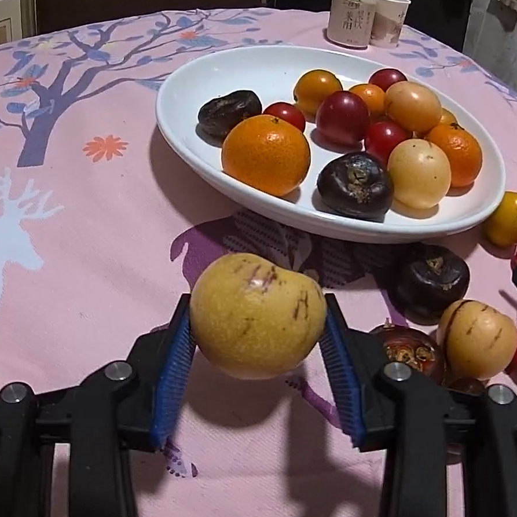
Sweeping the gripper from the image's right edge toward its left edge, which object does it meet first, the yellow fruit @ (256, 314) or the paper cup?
the paper cup
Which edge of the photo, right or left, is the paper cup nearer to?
right
